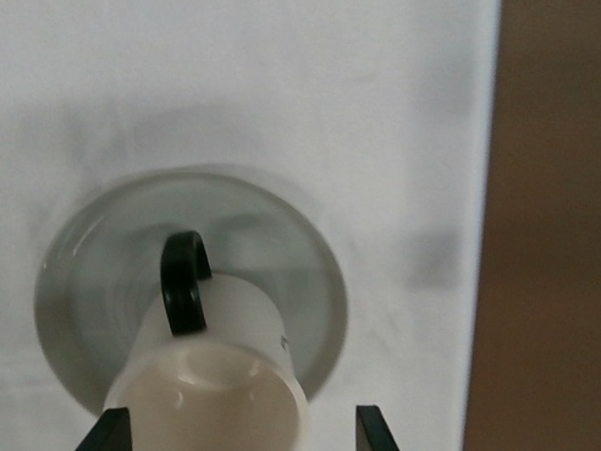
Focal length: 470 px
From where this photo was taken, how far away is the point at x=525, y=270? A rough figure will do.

The depth is 30 cm.

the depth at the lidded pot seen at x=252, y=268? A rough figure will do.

I'd need a view that shows the lidded pot, and this one doesn't.

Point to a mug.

x=216, y=413

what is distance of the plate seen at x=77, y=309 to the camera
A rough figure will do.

Roughly 27 cm from the viewpoint.

